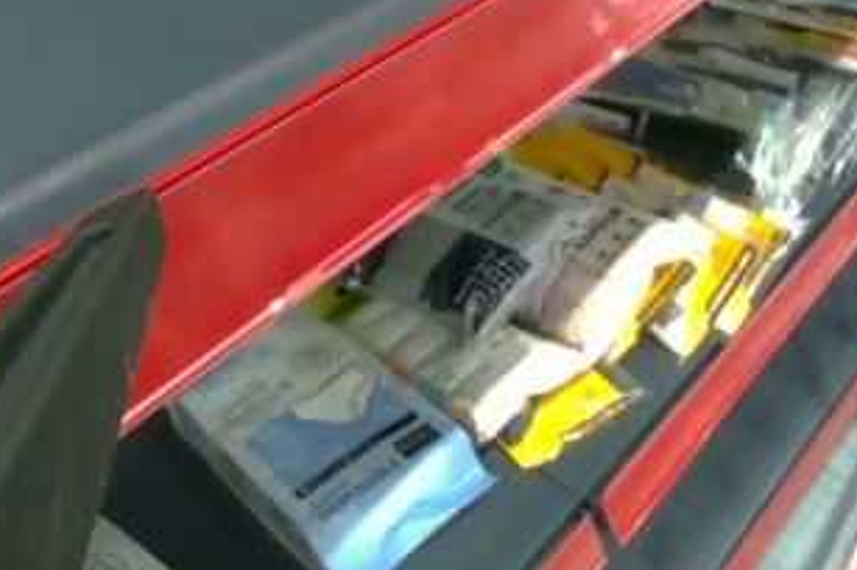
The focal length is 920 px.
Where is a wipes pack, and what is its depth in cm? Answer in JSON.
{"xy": [330, 445], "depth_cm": 55.2}
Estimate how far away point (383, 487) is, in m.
0.53
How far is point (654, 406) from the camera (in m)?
0.63
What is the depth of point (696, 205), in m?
0.70
